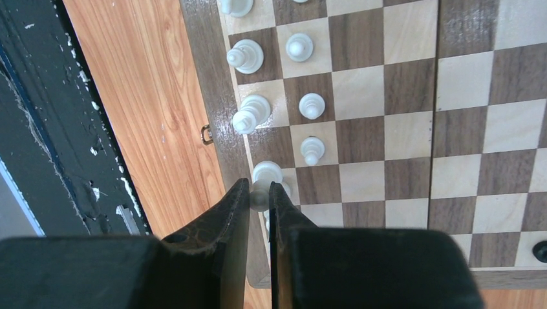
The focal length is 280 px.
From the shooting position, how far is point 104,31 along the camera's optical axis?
0.20m

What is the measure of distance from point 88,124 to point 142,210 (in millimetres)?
91

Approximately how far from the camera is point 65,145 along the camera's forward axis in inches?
9.61

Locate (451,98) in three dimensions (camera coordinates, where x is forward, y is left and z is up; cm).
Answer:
(16.4, -10.6, 3.3)

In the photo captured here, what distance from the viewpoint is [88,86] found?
221 mm

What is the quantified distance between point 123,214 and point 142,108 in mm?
113

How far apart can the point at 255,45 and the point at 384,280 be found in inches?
6.10

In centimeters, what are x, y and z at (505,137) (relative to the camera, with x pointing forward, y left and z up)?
(16.8, -14.1, 1.1)

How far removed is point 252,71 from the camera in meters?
0.17

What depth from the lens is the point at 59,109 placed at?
232mm

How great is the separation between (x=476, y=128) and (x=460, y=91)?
1.02 inches

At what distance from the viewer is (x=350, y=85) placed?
169mm

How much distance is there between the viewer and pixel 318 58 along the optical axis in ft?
0.54

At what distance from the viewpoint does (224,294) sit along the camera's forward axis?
0.07 meters

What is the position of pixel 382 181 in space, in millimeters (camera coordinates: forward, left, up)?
(190, -74, -19)

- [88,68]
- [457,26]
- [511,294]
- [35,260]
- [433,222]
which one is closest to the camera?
[35,260]

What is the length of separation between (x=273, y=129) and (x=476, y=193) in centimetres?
14.2

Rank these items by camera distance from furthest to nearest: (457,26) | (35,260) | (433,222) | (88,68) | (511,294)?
(511,294)
(88,68)
(433,222)
(457,26)
(35,260)

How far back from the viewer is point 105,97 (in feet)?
0.73

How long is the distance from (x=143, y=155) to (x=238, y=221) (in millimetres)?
173

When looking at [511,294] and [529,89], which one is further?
[511,294]

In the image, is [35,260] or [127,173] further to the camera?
[127,173]

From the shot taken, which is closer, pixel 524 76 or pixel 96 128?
pixel 524 76
